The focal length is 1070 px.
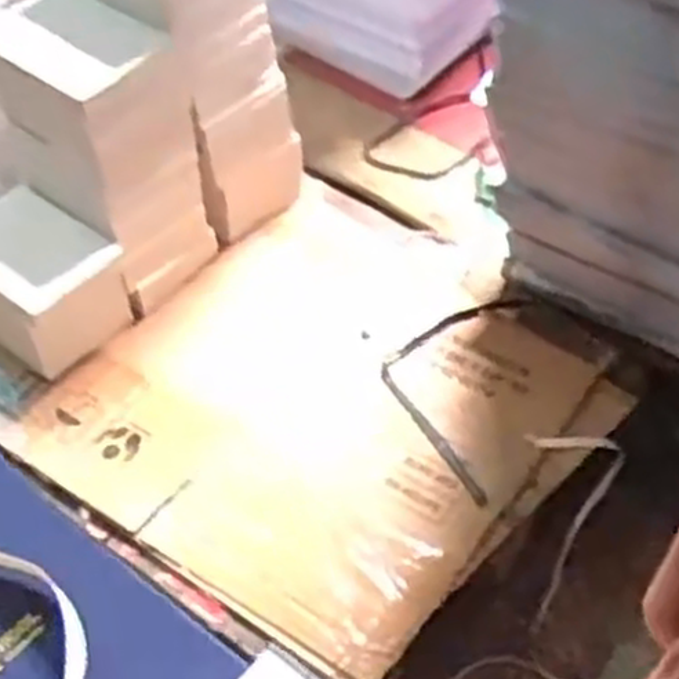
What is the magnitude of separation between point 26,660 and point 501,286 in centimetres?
130.5

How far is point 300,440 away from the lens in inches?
55.09

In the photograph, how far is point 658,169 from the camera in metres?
1.176

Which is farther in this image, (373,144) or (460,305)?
(373,144)

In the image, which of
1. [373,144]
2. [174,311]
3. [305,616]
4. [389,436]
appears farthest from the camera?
[373,144]

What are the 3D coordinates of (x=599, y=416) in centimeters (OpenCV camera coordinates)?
(34.4, 10.1, 139.7)

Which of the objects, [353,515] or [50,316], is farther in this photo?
[50,316]

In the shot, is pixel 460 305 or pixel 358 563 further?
pixel 460 305

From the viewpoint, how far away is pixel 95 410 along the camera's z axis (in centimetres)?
143.8

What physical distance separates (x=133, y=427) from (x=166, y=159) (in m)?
0.362

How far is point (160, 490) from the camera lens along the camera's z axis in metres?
1.364

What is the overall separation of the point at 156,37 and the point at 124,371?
440 millimetres

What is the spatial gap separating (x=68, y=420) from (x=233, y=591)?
1.165ft

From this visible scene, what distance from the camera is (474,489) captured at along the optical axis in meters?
1.322

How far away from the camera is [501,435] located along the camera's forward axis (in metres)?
1.378

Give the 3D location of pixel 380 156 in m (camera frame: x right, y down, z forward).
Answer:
(0.069, -0.308, 1.827)

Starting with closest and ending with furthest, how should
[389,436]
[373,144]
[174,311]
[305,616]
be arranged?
[305,616] → [389,436] → [174,311] → [373,144]

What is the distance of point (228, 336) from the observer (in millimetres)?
1500

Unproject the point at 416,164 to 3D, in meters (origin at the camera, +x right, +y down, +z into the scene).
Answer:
(0.128, -0.290, 1.800)

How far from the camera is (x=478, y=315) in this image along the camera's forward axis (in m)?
1.473

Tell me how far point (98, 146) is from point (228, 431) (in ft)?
1.305

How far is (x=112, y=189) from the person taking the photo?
1.431 metres

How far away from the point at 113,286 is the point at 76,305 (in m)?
0.061
